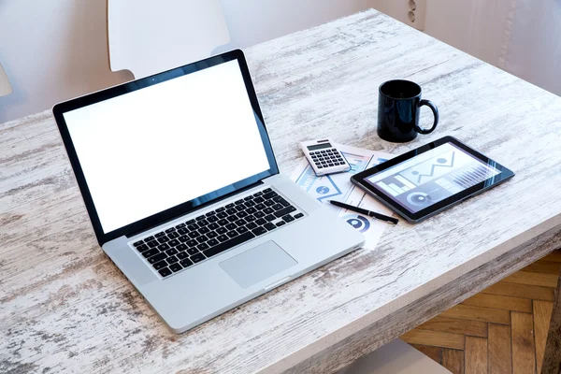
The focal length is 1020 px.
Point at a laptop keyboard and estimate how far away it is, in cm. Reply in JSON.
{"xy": [217, 231], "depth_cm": 152.1}
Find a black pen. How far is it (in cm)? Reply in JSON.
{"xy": [366, 212], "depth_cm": 155.6}
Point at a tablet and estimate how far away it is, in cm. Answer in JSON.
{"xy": [431, 178], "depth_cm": 161.2}
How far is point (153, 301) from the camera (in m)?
1.408
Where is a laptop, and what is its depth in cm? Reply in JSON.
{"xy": [195, 191], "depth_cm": 156.7}
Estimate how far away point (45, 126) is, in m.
1.844
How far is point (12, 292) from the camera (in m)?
1.463
